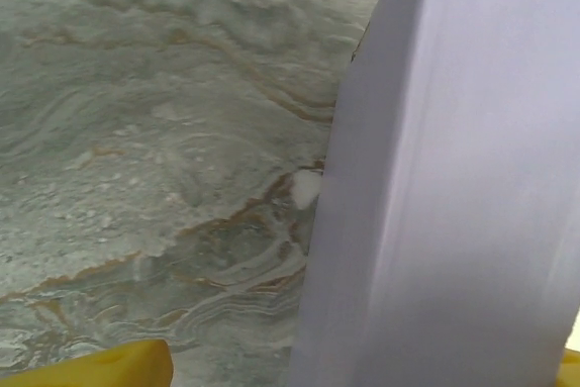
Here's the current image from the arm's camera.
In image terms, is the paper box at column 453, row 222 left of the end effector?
No

